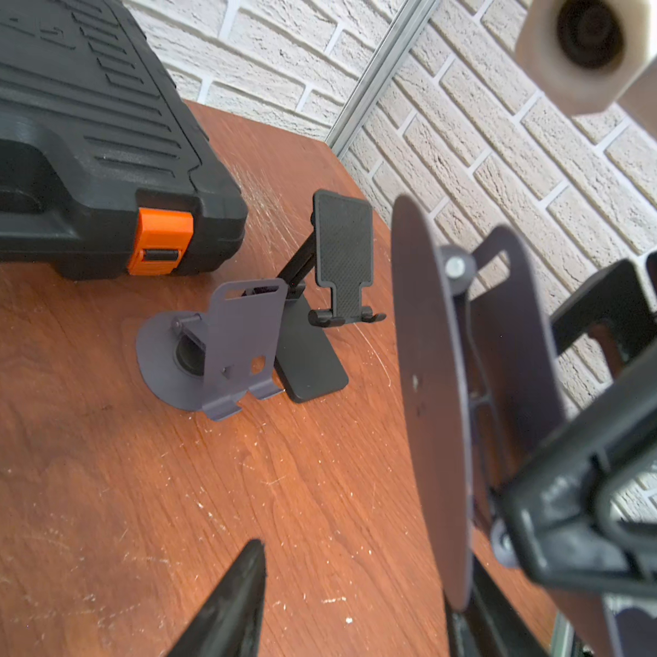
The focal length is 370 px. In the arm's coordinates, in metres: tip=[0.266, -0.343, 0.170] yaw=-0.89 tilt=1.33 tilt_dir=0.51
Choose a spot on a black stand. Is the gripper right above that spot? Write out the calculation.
Black stand: pixel (334, 252)
Spot straight below the gripper: (358, 547)
Offset right in the image ≈ 0.014 m (as if seen from straight overhead; perspective puts the point's pixel left of the landing spot)
Offset up in the image ≈ 0.218 m
Image right, in the arm's axes = (cos(yaw), sin(yaw)) = (cos(-0.89), sin(-0.89)) = (0.629, -0.777)
Image up, in the arm's axes = (-sin(yaw), cos(yaw)) = (0.777, 0.629)
Move = offset right × image right + offset up × image up = 0.014 × (0.629, -0.777) + 0.218 × (0.777, 0.629) = (0.178, 0.126) m
Goal = tip + move = (0.266, -0.343) + (0.178, 0.126) = (0.444, -0.217) m
Distance to move = √(0.178² + 0.126²) = 0.218 m
Lined up (within 0.02 m)? 0.218 ≥ 0.02, so no
